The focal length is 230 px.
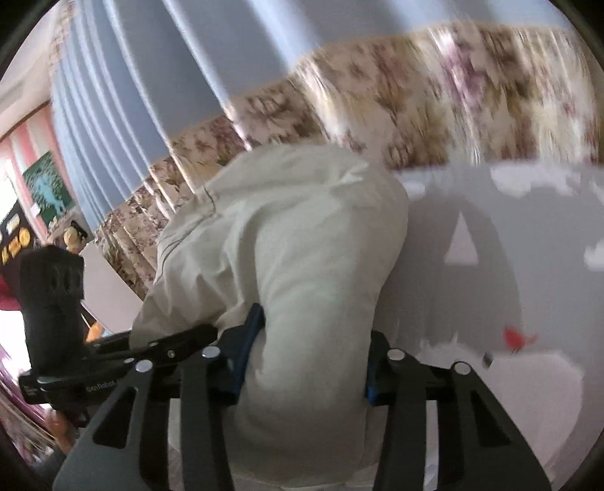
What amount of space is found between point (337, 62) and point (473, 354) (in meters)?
0.420

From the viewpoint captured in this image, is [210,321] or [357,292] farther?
[210,321]

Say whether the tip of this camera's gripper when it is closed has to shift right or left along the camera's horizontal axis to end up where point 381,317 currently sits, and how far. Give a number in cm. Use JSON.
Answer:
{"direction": "right", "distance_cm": 6.3}

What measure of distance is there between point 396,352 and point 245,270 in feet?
0.309

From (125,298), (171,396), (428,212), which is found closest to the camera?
(171,396)

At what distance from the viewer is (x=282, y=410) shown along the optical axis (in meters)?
0.065

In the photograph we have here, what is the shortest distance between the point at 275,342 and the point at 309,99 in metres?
0.463

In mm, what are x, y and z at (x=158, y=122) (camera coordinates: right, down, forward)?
(-360, -314, 435)

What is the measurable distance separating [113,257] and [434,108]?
1878 mm

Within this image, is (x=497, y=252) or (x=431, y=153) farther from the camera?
(x=431, y=153)

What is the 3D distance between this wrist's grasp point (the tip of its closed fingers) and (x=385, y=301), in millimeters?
89

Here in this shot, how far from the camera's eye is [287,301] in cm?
10.0

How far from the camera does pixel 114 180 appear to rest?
928 millimetres

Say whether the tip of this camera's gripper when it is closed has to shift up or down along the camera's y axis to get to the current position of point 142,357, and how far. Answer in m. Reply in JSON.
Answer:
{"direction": "down", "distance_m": 0.028}

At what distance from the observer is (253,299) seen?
0.421 feet

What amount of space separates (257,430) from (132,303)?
4.935 feet

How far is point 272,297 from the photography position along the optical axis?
107mm

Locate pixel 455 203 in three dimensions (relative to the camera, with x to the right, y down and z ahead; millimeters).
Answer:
(186, -54, 235)

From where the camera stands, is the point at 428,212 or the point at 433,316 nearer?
the point at 433,316

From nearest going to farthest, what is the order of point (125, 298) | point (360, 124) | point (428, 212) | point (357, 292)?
point (357, 292), point (428, 212), point (360, 124), point (125, 298)

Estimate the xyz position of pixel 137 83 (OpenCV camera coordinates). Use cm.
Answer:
(-42.1, -42.0, 36.4)

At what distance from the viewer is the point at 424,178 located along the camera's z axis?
0.311 meters

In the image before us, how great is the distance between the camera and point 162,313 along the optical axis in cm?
15.0

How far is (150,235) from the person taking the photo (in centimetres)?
115.1

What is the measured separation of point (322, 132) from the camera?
46.5cm

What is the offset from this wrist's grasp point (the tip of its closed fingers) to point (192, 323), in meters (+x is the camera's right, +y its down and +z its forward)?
(-0.081, 0.018, 0.020)
